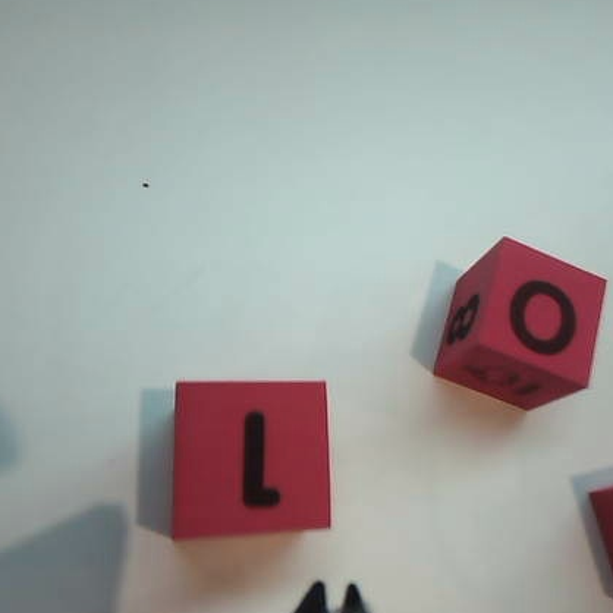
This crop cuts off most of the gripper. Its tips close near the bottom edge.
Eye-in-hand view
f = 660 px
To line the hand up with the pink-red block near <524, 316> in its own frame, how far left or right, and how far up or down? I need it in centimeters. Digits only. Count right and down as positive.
(5.9, 4.2)
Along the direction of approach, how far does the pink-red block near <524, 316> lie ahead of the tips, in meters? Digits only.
0.177
